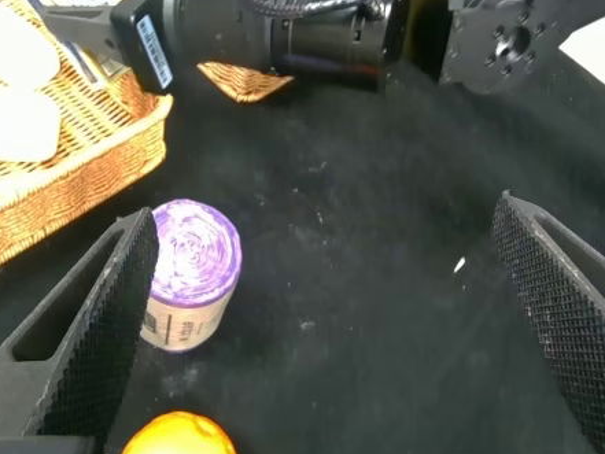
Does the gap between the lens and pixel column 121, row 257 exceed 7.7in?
No

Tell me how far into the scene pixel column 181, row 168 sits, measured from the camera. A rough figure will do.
0.40m

